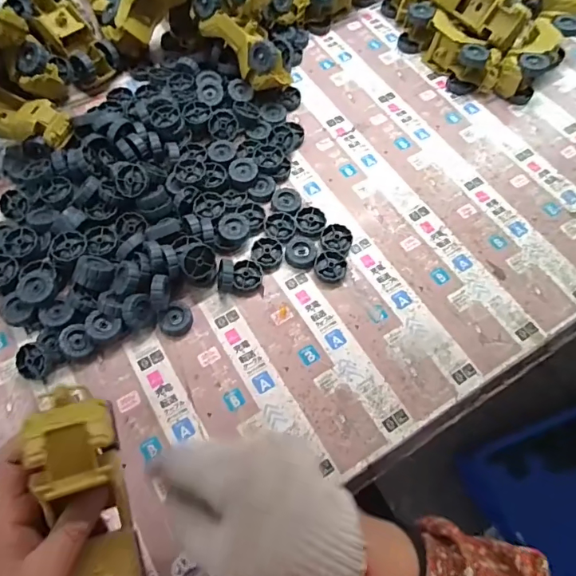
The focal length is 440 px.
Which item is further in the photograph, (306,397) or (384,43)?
(384,43)

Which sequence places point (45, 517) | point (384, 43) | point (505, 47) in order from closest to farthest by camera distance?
point (45, 517), point (505, 47), point (384, 43)

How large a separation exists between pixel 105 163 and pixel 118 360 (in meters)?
0.26

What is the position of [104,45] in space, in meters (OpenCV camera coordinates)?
(-0.264, -0.349, 0.622)

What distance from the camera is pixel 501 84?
2.174 feet

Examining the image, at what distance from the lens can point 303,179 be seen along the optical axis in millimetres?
604

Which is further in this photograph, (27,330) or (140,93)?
(140,93)

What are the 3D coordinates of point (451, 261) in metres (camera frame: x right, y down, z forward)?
(0.200, -0.033, 0.558)

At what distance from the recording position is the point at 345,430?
1.529ft

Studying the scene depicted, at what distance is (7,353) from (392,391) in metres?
0.42

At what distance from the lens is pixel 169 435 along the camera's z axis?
451mm

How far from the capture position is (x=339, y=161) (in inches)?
24.28

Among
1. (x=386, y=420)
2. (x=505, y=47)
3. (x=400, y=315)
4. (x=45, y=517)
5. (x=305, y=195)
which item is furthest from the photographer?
(x=505, y=47)

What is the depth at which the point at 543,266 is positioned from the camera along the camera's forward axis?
0.56m

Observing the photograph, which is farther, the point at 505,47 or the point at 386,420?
the point at 505,47

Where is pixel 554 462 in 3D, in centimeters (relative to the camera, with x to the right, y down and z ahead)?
(65.6, 43.0, 113.8)

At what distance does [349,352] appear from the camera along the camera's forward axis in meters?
0.50

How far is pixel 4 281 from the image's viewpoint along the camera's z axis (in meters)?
0.49

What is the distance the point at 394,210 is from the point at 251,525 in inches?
16.85

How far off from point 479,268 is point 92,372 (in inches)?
18.39

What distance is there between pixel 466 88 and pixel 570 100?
5.96 inches

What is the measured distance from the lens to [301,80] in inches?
26.75

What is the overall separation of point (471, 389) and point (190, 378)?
304 millimetres
